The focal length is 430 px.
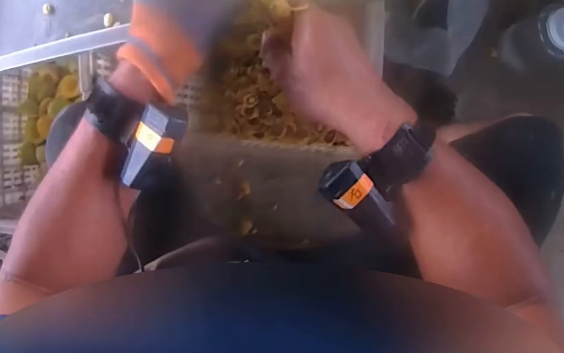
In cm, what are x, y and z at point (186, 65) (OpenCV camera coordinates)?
(-7.4, -8.6, 31.9)

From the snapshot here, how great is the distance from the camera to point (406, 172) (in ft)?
1.08

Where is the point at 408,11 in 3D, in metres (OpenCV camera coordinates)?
(0.272, -0.325, 0.806)

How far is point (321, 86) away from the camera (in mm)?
339

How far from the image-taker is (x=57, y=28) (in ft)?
1.66

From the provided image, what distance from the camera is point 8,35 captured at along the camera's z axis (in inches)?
20.45

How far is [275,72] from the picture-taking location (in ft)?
1.19

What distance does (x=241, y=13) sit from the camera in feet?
1.14

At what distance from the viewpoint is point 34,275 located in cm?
30.8

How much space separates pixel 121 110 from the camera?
309 mm

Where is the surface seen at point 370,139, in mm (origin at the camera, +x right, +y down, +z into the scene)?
(70, -27, 331)

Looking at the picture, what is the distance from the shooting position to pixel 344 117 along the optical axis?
13.27 inches
